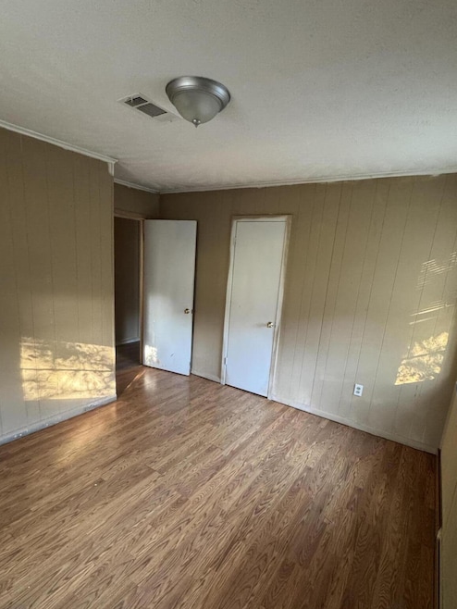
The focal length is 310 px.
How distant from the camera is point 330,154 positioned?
2400mm

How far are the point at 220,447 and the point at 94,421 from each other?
1224mm

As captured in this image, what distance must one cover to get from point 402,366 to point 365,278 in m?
0.86

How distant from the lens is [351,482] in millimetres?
2233

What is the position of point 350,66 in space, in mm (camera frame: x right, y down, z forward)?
(481, -937, 1347)

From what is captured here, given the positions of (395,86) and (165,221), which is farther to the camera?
(165,221)

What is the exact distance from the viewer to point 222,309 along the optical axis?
389 centimetres

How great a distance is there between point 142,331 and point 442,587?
12.7 feet

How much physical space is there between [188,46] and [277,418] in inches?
115

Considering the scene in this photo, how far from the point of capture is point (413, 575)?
1.54 m

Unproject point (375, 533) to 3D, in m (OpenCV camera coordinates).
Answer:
(0.89, 1.40, 1.79)

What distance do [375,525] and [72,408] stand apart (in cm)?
264

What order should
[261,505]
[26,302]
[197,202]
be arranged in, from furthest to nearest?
[197,202]
[26,302]
[261,505]

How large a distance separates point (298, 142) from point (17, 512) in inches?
115

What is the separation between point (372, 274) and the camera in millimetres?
2893

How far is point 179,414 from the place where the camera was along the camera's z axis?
306 centimetres

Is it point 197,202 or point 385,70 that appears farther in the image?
point 197,202

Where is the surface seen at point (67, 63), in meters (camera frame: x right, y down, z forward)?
(-0.71, -1.04, 1.43)

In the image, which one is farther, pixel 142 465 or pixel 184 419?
pixel 184 419

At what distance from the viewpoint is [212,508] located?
1.88 m

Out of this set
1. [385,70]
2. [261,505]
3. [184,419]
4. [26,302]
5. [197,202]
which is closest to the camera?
[385,70]

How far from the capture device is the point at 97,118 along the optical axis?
78.7 inches

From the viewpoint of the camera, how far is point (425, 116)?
1735 mm
